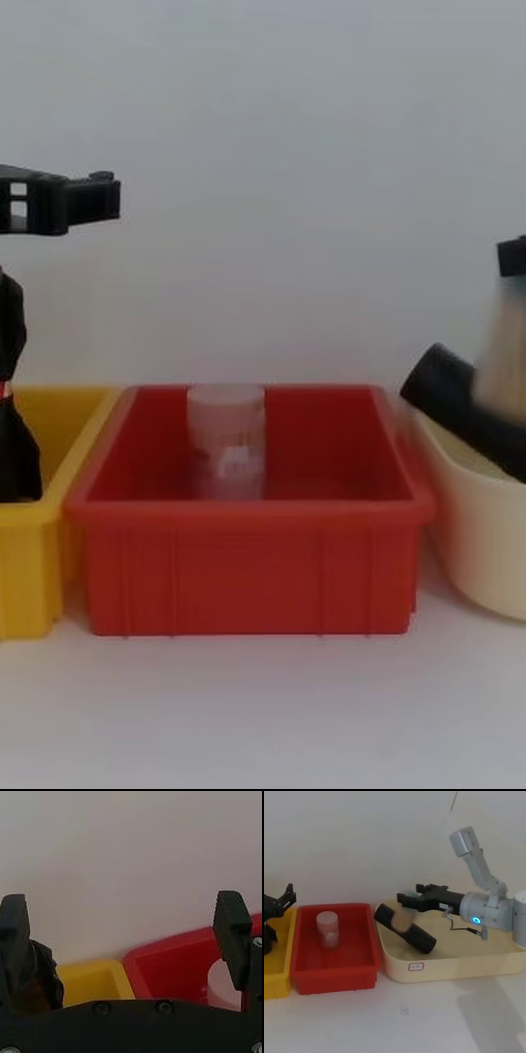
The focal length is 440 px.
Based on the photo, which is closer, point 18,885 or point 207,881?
point 18,885

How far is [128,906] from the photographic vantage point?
33.8 cm

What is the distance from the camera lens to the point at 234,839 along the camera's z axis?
0.341 m

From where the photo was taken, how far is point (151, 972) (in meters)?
0.371

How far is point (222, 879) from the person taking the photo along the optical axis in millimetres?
356

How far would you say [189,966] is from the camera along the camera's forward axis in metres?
0.380

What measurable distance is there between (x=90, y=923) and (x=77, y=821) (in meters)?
0.084

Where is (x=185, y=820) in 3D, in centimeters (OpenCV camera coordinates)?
(4.0, -7.5, 31.6)

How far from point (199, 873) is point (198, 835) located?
32 millimetres

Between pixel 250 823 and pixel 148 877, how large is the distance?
9.2cm

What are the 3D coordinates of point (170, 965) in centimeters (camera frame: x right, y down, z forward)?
(3.2, 3.6, 37.3)

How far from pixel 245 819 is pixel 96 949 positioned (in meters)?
0.155

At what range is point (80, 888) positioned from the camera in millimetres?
314

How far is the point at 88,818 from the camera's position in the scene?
11.34 inches

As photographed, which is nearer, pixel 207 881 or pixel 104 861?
pixel 104 861

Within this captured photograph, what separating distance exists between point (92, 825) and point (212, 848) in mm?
100

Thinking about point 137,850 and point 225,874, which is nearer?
point 137,850

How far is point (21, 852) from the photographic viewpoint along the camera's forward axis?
0.284 metres

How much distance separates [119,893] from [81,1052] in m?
0.228

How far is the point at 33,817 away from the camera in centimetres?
27.3

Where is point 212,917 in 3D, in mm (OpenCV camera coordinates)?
(68, -5, 374)
